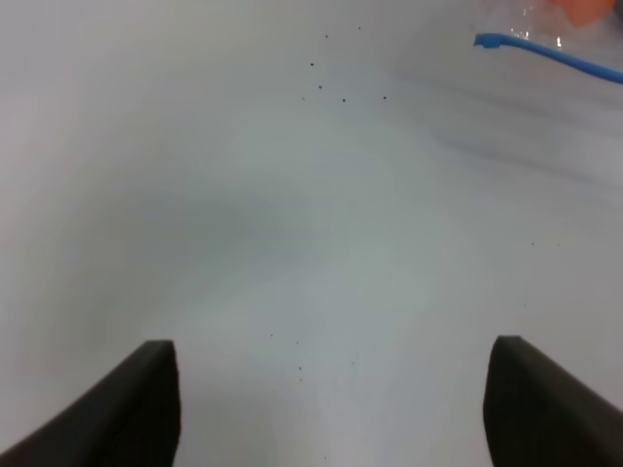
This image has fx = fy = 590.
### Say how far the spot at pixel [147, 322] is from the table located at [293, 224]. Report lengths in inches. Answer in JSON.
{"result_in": 5.0}

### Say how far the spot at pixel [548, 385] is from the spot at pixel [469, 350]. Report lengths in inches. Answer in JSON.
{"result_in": 13.5}

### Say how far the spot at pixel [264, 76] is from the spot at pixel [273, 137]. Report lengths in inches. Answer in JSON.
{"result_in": 2.1}

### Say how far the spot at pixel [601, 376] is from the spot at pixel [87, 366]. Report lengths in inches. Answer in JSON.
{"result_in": 14.2}

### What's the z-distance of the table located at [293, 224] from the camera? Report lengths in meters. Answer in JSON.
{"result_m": 0.448}

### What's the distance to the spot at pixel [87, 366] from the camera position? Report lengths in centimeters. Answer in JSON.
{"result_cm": 41.3}

